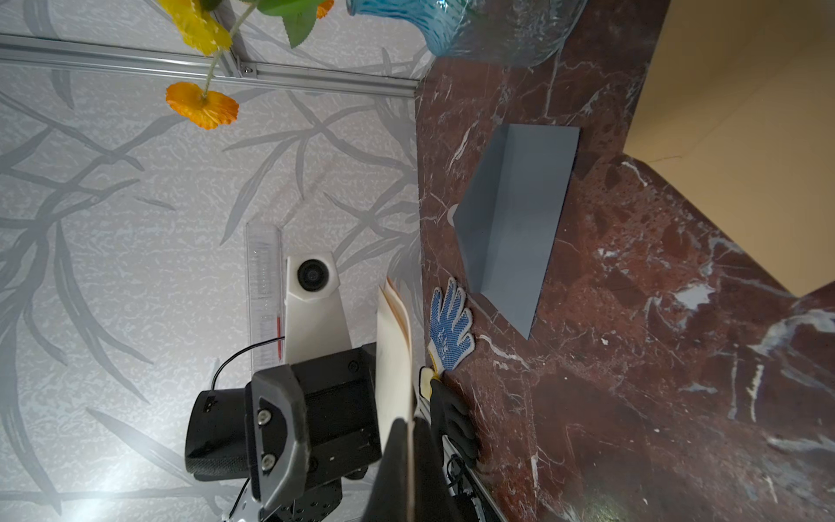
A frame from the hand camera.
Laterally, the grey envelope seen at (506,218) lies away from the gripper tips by 12 centimetres to the right.
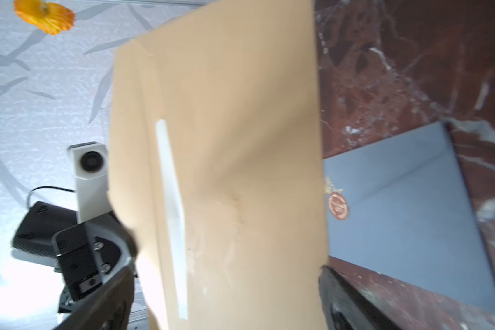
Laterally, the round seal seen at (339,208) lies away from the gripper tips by 13 centimetres to the right.
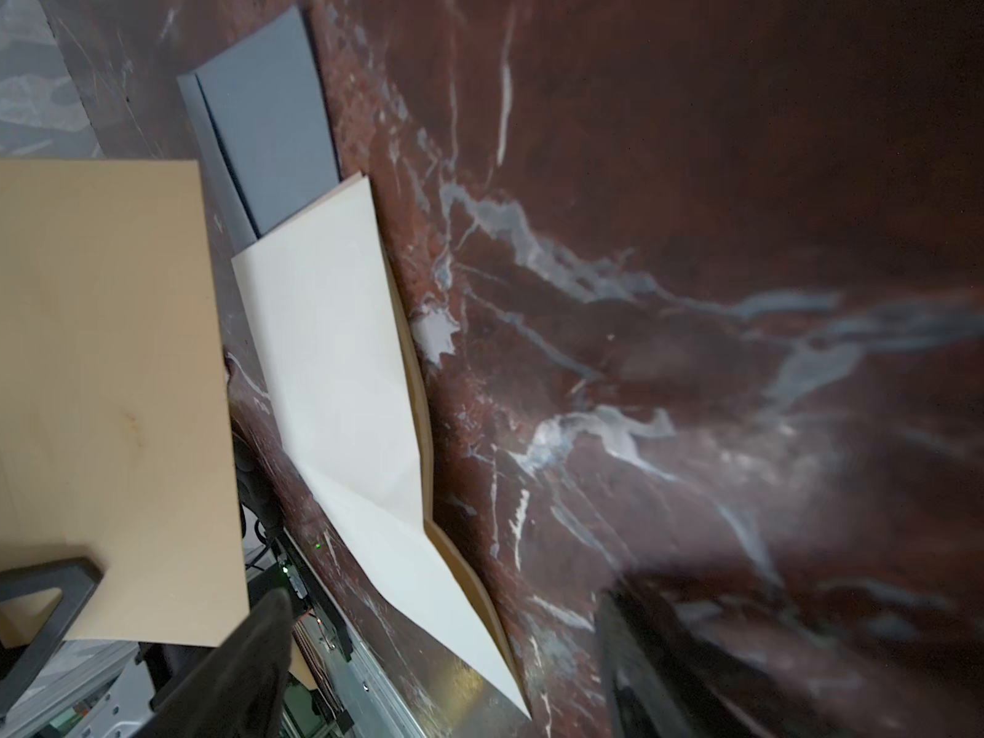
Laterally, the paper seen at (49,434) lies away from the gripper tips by 18 centimetres to the left.
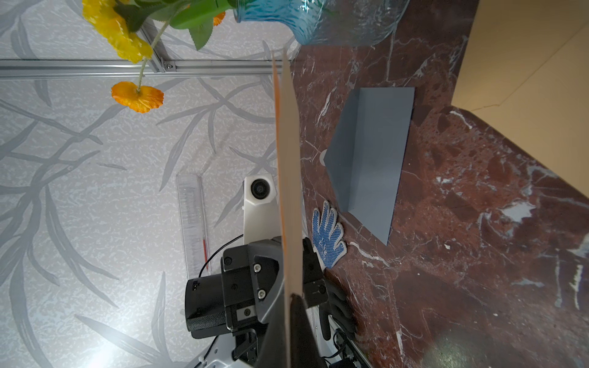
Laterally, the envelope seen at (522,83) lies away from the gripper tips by 18 centimetres to the right.
